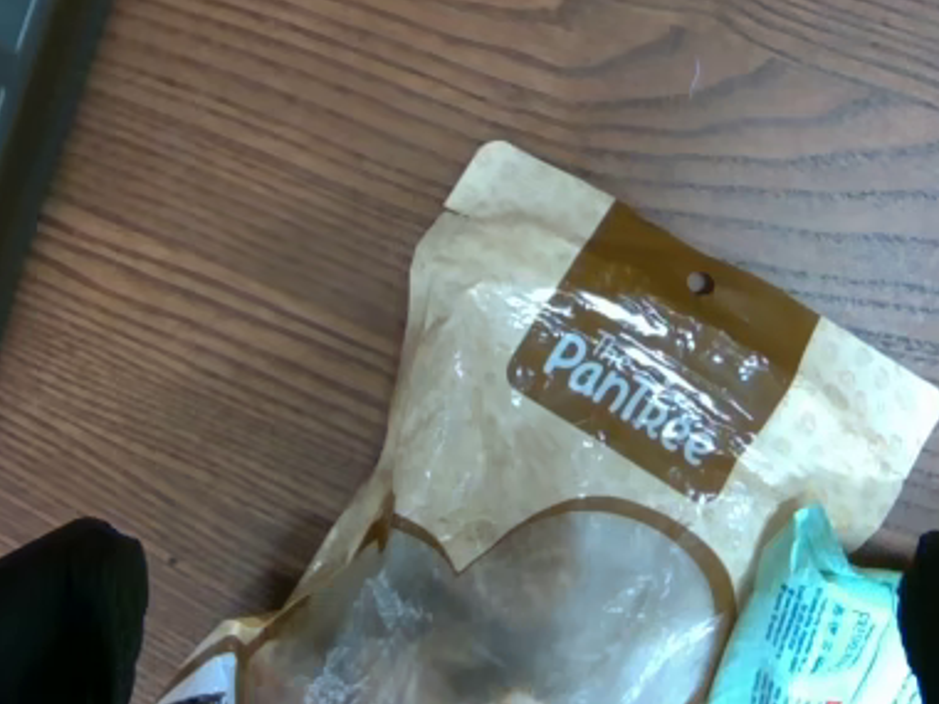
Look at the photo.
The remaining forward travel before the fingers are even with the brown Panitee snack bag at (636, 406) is 0.116 m.
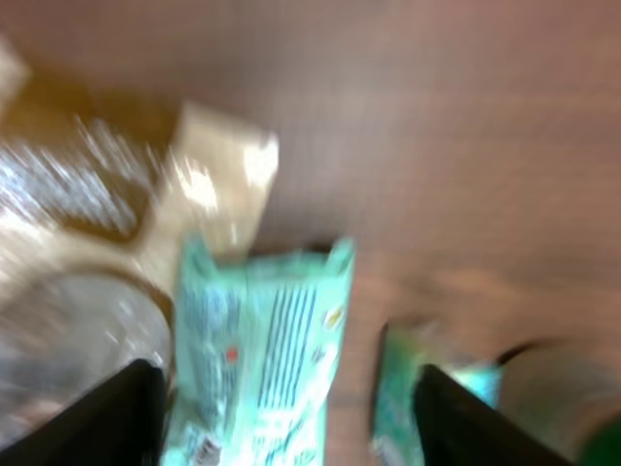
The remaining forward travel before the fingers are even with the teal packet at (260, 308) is 0.070 m.
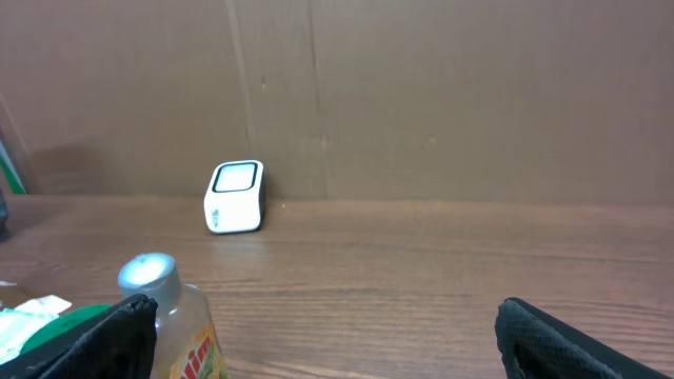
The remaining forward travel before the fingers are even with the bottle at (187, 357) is 0.075 m.
